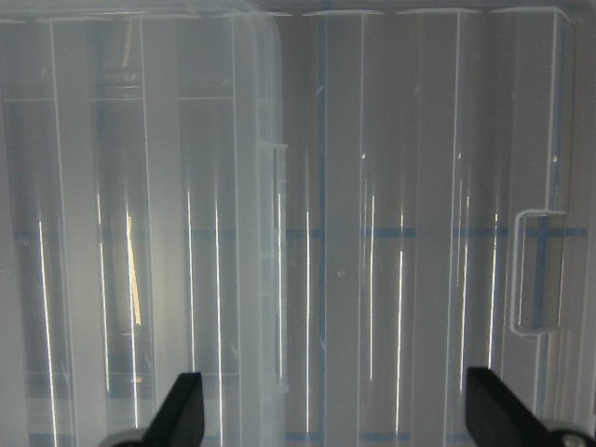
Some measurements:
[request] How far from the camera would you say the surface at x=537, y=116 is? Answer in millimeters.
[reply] 458 mm
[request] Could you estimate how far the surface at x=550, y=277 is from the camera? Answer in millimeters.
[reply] 476 mm
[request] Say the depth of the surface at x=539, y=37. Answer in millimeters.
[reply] 449 mm
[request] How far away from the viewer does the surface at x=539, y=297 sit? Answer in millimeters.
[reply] 479 mm
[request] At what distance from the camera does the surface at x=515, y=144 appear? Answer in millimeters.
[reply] 461 mm
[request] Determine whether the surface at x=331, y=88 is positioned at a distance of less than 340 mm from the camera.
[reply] nope
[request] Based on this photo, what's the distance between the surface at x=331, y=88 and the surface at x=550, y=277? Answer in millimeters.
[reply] 316 mm
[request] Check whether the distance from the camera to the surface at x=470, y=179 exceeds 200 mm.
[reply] yep
